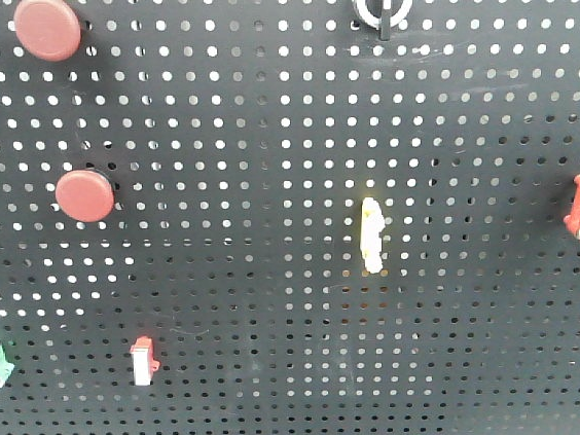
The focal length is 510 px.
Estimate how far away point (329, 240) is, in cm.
40.5
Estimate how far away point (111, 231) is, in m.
0.39
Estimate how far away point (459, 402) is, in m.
0.48
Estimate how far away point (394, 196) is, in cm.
38.7
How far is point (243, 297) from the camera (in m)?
0.42
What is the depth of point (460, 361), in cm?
45.9
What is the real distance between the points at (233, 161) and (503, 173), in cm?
20.3
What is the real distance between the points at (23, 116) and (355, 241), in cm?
25.7
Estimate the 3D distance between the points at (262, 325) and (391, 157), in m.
0.18
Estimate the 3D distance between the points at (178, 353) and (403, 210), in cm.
23.2
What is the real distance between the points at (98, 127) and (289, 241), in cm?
16.3
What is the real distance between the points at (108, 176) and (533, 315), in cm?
36.5
